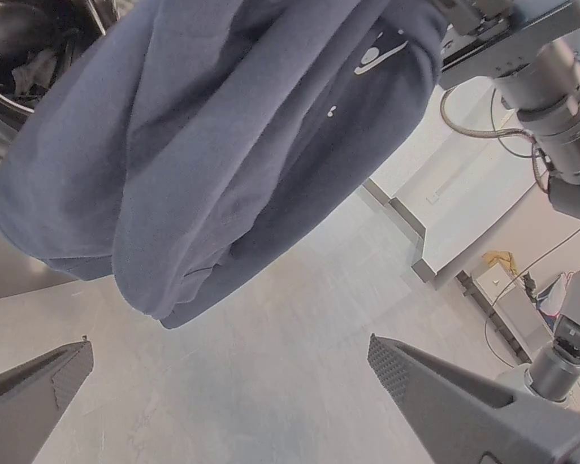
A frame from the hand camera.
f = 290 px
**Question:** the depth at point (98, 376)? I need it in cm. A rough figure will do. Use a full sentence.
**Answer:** Point (98, 376) has a depth from the camera of 39 centimeters.

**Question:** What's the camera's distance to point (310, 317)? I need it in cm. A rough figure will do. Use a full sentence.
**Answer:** The distance between the lens and point (310, 317) is 89 centimeters.

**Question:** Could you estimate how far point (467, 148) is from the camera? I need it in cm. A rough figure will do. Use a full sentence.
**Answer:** Measured from the camera, point (467, 148) is 233 centimeters away.

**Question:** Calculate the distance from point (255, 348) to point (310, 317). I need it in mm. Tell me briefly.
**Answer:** Straight-line distance, point (255, 348) to point (310, 317): 260 millimeters.

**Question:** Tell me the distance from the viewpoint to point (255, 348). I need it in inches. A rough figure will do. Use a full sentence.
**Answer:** The camera is separated from point (255, 348) by 26 inches.

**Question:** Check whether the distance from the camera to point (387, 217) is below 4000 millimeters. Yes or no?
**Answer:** yes

